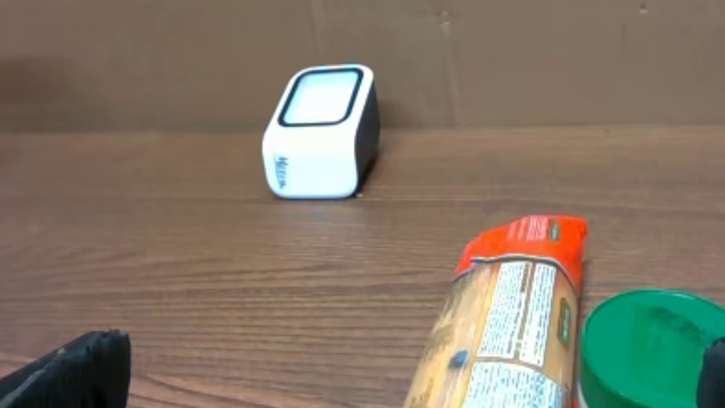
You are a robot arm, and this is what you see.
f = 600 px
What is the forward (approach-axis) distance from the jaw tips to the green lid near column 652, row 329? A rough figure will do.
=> Something like 11 centimetres.
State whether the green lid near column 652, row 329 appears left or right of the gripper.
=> For the green lid near column 652, row 329, it's right.
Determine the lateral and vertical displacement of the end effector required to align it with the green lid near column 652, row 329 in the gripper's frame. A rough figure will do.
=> It's 9 centimetres right and 9 centimetres down in the gripper's frame.
